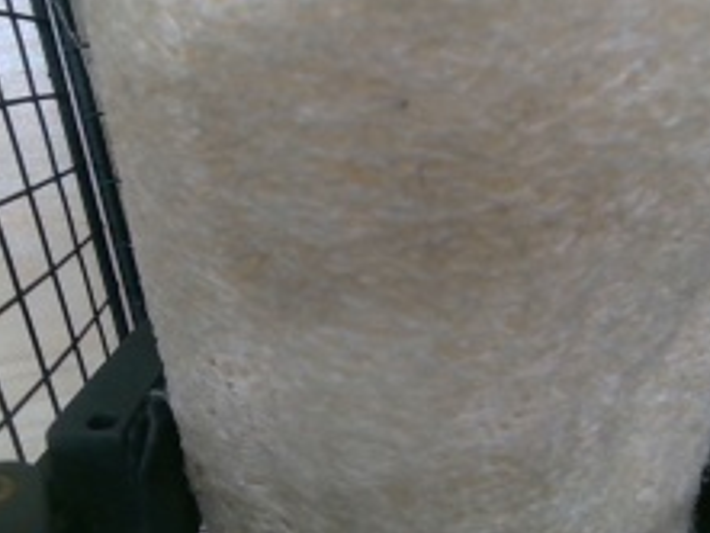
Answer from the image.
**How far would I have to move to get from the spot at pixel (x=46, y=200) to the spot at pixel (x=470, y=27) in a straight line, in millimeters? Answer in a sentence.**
It's about 126 millimetres.

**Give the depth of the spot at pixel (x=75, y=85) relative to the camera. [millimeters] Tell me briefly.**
Somewhere near 136 millimetres.

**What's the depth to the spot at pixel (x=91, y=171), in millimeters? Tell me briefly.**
Looks like 141 millimetres.

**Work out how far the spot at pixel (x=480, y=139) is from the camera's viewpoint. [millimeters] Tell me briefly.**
42 millimetres or so.

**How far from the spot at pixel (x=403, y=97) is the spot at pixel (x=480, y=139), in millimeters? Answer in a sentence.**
That's roughly 5 millimetres.

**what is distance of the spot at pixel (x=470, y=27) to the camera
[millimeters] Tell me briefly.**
40 millimetres from the camera.

